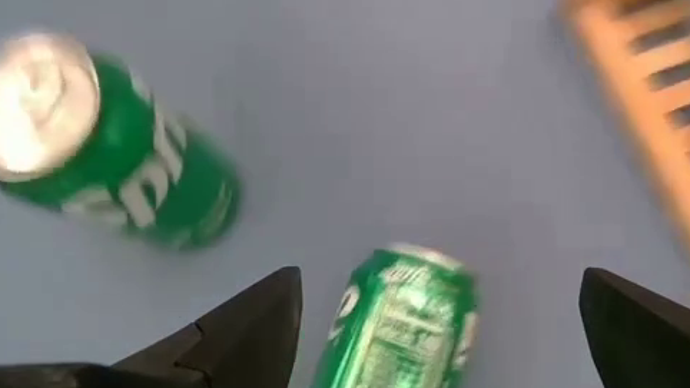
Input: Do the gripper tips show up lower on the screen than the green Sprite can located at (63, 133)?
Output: yes
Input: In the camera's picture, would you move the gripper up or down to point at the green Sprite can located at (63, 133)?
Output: up
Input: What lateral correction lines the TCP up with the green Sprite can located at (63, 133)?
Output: 13.3 cm left
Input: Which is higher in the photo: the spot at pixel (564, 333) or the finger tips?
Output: the finger tips
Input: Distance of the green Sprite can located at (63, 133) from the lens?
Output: 16.7 cm
